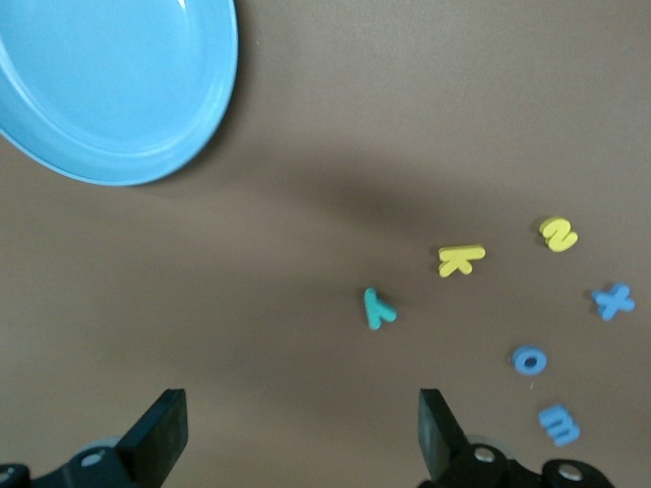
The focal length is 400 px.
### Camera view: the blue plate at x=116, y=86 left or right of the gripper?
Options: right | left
left

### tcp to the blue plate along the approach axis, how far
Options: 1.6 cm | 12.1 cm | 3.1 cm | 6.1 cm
12.1 cm

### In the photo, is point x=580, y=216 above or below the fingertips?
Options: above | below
above

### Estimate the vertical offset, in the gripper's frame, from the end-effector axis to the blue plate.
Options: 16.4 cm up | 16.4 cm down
16.4 cm up

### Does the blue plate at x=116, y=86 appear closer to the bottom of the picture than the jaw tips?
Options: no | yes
no

